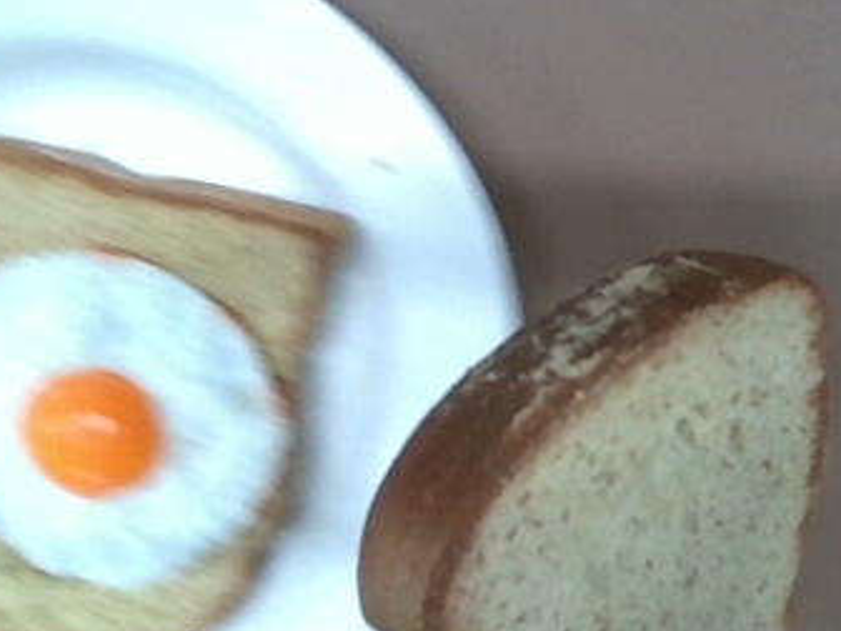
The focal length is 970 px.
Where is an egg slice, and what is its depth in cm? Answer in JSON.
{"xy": [106, 419], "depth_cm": 24.5}
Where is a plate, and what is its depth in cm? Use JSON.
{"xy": [66, 18], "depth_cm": 22.6}
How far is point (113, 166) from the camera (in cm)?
24.5
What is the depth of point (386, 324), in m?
0.26
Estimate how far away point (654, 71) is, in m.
0.27
